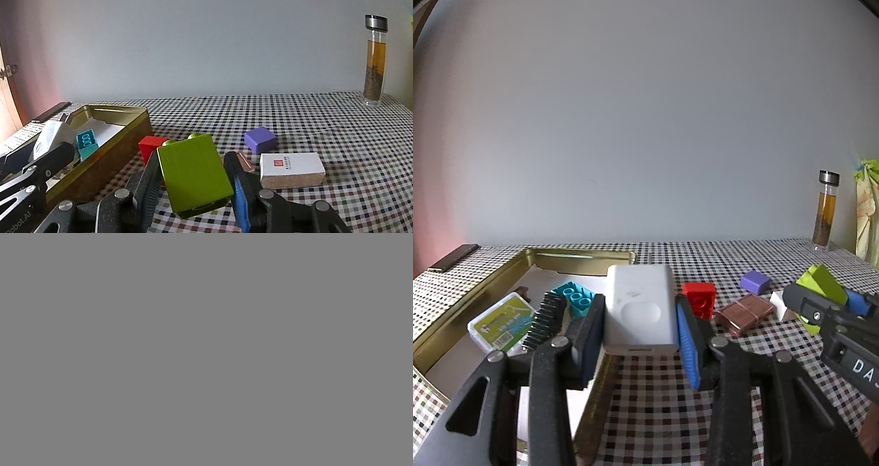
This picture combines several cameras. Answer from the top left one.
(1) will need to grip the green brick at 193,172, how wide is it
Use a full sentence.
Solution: The width across the green brick at 193,172 works out to 3.1 cm.
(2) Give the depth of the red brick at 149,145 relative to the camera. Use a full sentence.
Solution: The distance from the camera to the red brick at 149,145 is 20.6 cm.
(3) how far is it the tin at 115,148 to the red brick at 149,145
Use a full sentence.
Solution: distance from the tin at 115,148 to the red brick at 149,145 is roughly 7.9 cm
